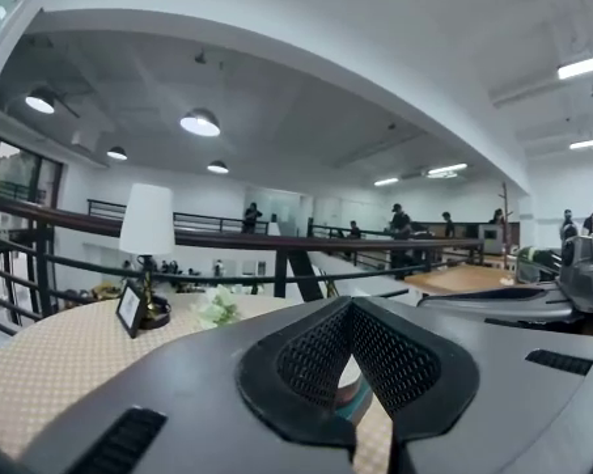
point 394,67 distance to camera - 1.19 metres.
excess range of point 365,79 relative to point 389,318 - 1.01 metres.
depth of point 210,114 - 2.25 metres.
